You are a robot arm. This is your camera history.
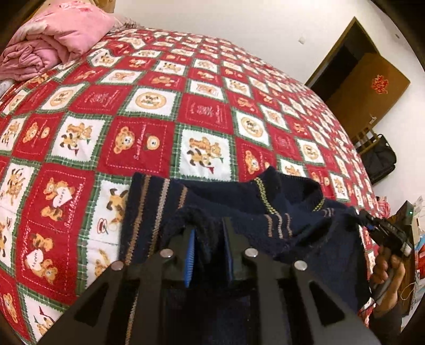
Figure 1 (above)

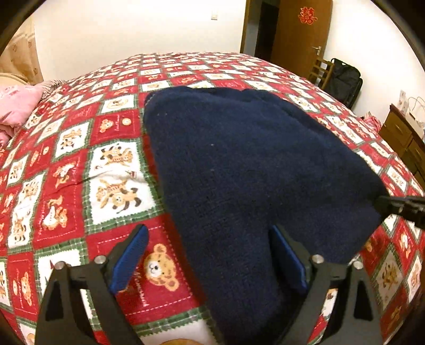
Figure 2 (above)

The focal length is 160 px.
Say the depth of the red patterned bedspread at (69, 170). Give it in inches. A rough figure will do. ~7 inches
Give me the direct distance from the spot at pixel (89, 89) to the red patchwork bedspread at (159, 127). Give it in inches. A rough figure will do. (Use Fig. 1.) ~7 inches
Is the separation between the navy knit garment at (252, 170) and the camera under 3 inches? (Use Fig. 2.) no
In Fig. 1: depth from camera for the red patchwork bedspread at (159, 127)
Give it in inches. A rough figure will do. ~9 inches
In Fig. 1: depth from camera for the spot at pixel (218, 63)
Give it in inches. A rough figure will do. ~18 inches
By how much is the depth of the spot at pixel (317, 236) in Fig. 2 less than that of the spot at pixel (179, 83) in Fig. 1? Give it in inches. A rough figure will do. 8 inches
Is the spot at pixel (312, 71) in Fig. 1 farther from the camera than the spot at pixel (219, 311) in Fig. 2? yes
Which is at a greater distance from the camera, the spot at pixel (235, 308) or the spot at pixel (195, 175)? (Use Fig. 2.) the spot at pixel (195, 175)
